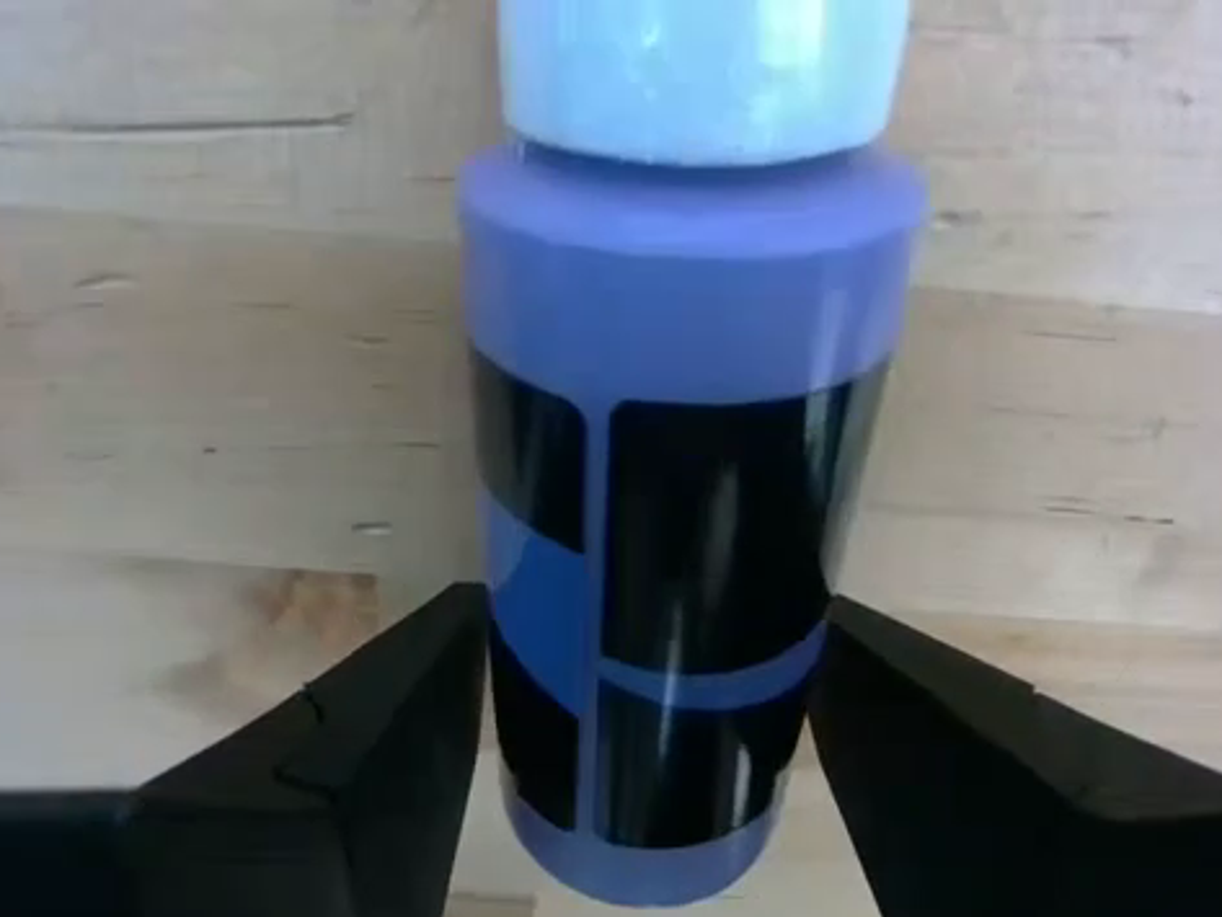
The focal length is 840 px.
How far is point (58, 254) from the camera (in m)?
0.08
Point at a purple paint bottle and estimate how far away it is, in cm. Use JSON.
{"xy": [688, 293], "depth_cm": 5.4}
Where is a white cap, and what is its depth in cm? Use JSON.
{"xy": [670, 81], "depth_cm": 5.2}
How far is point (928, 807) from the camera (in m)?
0.07
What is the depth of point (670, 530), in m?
0.06
